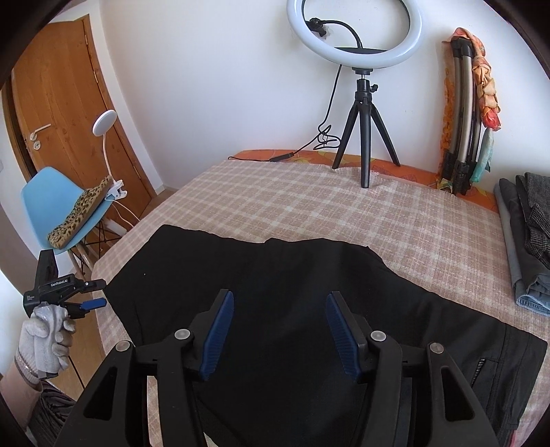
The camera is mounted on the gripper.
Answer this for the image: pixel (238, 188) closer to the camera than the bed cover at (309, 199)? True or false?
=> false
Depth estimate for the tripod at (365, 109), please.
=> Looking through the camera, the tripod at (365, 109) is about 29.9 cm away.
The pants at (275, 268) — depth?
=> In camera coordinates, the pants at (275, 268) has a depth of 26.0 cm.
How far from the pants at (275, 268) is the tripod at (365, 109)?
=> Going straight from the tripod at (365, 109) to the pants at (275, 268) covers 31.0 cm.
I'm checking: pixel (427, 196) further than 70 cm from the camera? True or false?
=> false
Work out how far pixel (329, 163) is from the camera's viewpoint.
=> The camera sees pixel (329, 163) at a depth of 45.8 cm.
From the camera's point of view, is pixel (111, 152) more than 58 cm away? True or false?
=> true
